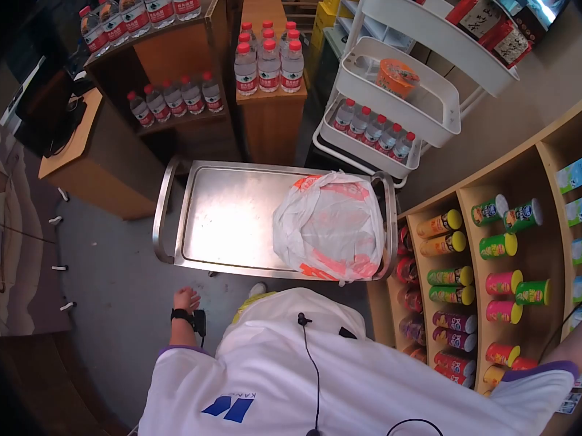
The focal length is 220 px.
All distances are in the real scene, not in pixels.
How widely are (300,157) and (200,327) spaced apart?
81.1cm

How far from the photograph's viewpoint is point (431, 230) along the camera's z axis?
701 mm

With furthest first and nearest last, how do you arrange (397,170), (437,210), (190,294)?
(397,170) > (437,210) > (190,294)

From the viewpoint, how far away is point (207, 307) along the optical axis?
1234 millimetres

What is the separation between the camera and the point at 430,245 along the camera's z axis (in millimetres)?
705

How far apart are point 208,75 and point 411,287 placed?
1201 millimetres

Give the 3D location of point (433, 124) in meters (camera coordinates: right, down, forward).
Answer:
(0.431, -0.288, 0.537)

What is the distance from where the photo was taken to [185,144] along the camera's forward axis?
117.0 cm

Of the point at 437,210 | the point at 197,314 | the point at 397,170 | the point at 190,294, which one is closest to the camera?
the point at 197,314

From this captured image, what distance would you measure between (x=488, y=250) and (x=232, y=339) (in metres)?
0.666

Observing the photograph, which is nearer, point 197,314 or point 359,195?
point 197,314

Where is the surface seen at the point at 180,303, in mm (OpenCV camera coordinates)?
(-298, 228, 511)

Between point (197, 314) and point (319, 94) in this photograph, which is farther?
point (319, 94)

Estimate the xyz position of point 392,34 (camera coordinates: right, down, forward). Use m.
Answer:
(0.461, -0.869, 0.702)

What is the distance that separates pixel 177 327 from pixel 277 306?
0.251m

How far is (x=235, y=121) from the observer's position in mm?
766

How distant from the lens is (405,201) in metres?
1.601

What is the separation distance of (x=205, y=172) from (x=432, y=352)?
1163 millimetres

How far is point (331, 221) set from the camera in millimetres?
759

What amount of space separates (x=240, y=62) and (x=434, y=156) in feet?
3.548

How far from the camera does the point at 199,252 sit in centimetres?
70.9

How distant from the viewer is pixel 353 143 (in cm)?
76.9

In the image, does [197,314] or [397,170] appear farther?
[397,170]
